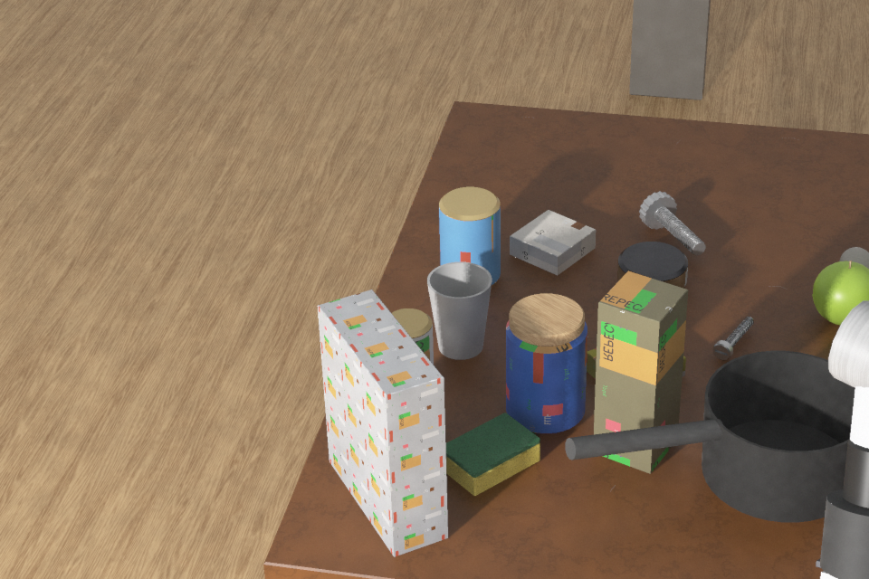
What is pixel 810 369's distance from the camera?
6.156ft

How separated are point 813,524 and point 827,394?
15.7cm

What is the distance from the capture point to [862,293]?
6.648 ft

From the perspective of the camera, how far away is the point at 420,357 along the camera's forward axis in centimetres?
169.5

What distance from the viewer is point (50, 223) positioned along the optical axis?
3.620 m

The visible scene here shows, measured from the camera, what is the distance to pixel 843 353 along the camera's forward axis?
1386 mm

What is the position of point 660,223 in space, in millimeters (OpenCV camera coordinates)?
(290, -84, 2249)

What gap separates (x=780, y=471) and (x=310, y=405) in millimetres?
1462

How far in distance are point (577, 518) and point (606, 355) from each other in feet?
0.560

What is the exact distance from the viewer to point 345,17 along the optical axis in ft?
14.365

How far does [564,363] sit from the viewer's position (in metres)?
1.861

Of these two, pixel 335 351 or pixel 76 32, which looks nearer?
pixel 335 351

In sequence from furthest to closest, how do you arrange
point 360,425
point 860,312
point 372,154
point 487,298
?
point 372,154 > point 487,298 > point 360,425 > point 860,312

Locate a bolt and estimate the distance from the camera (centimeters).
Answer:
(664, 216), 222.0 centimeters

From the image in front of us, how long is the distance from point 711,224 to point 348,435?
0.683 m

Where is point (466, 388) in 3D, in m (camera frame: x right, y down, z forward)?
(0.037, 0.113, 1.990)

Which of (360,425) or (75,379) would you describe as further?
(75,379)

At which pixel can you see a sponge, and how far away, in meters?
(491,453), 1.847 meters

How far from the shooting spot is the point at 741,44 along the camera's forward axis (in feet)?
13.797
